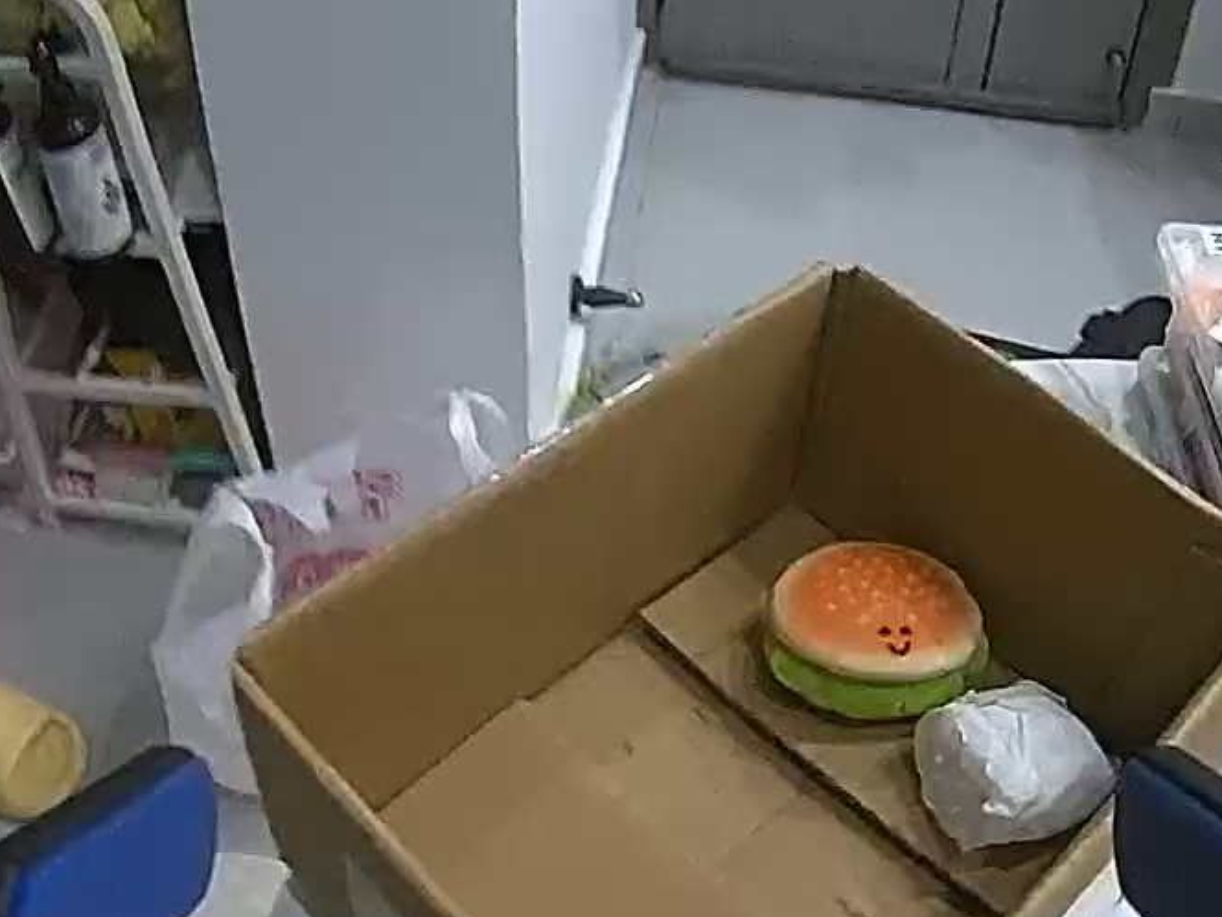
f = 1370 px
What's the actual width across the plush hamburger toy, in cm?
6 cm
